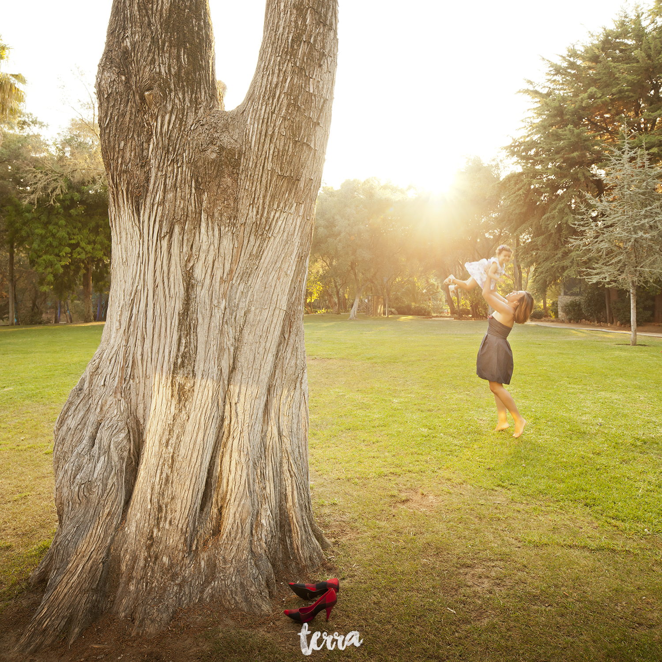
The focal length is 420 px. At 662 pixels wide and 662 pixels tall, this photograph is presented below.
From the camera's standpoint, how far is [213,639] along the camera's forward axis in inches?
92.0

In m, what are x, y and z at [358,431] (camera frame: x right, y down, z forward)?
(0.41, 1.49, 6.29)

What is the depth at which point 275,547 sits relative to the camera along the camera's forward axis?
2.86 metres

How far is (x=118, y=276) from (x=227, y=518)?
1788 millimetres

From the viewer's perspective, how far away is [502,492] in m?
4.28

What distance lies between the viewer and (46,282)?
27.5 m

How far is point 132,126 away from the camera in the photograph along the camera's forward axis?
106 inches

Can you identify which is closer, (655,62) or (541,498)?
(541,498)

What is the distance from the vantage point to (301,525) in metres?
3.02

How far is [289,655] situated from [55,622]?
1.35m

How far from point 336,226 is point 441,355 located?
2146 centimetres

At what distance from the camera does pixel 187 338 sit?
2672 mm

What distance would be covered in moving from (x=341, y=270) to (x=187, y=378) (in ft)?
111

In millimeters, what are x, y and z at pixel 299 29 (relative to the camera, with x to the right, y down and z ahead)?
(-199, -1880, 2639)

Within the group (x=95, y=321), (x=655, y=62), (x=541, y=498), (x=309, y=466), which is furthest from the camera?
(x=95, y=321)

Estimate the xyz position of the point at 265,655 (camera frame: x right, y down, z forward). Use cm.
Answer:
(-35, 174, 228)

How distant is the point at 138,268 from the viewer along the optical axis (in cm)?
279

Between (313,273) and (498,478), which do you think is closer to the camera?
(498,478)

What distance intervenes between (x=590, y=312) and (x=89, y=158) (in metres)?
31.7

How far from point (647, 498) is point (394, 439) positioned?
282 cm

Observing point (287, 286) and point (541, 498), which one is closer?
point (287, 286)

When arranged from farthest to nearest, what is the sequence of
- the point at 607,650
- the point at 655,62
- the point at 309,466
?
the point at 655,62 → the point at 309,466 → the point at 607,650

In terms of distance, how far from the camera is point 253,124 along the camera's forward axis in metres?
2.64
